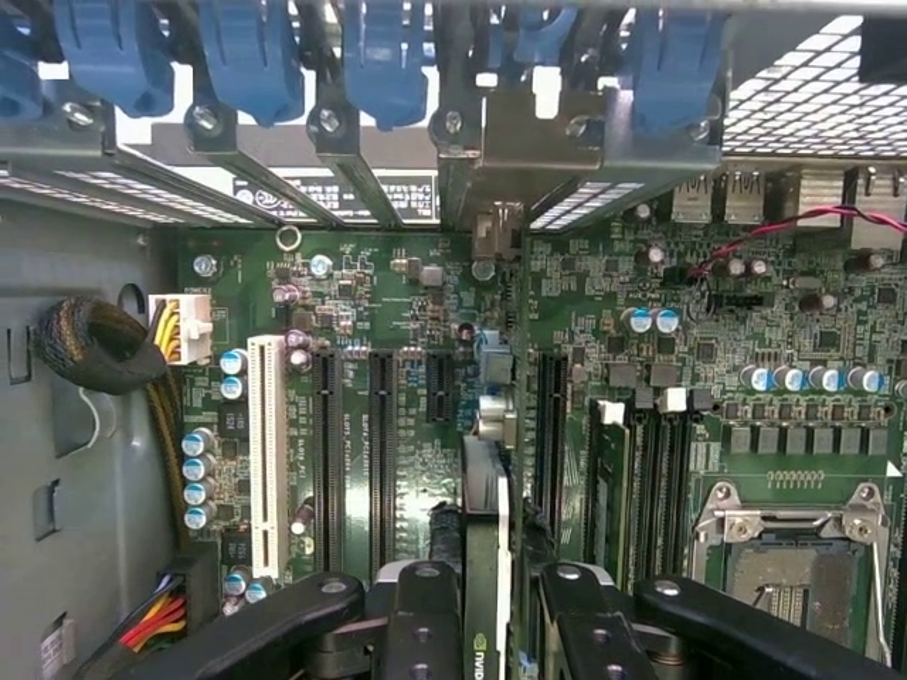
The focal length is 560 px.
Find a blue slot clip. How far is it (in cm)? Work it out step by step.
Pixel: (383, 55)
Edges: (343, 65), (423, 65)
Size in pixels = 423 - 343 = 80 px
Actual size ≈ 1.1 cm
Depth = focal length · actual size / size in pixels = 560 · 1.1 / 80 = 7.7 cm
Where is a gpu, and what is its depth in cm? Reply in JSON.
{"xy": [486, 565], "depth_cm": 12.7}
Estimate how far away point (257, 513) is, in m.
0.197
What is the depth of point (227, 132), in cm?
9.2
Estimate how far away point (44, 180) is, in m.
0.111
